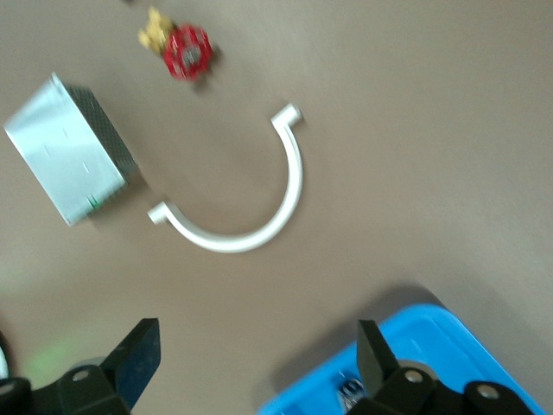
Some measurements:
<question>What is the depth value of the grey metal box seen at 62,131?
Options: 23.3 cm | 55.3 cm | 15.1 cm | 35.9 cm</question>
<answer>35.9 cm</answer>
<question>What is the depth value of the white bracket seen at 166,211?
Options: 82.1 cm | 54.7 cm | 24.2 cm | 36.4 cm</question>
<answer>36.4 cm</answer>
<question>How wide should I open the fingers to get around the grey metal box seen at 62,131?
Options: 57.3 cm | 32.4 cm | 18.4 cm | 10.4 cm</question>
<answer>10.4 cm</answer>
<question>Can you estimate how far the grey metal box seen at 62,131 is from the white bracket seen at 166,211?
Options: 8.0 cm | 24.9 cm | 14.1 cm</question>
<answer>14.1 cm</answer>
